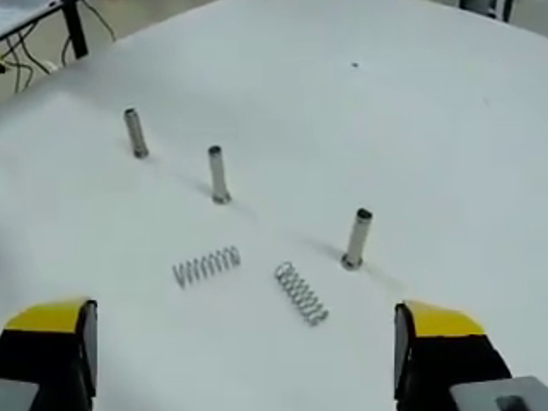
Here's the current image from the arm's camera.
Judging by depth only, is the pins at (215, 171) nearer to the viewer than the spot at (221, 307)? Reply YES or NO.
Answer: NO
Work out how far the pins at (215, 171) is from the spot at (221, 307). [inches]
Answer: Approximately 4.6 in.
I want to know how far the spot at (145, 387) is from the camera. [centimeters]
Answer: Estimated at 21.1 cm.
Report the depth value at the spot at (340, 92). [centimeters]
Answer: The depth is 47.2 cm.
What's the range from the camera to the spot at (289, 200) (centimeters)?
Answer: Maybe 33.4 cm.
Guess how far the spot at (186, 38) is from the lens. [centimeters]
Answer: It's 64.7 cm away.
